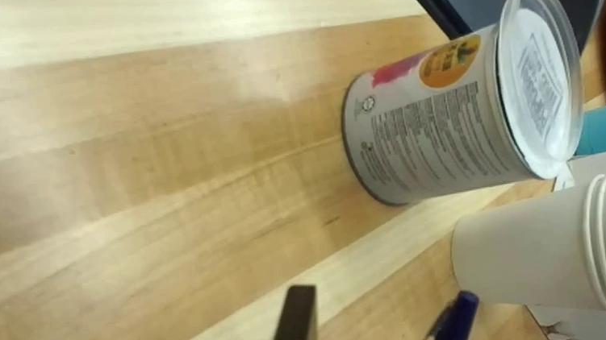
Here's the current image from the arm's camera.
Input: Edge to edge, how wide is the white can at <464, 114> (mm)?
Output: 69 millimeters
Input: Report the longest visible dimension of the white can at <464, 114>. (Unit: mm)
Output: 123 millimeters
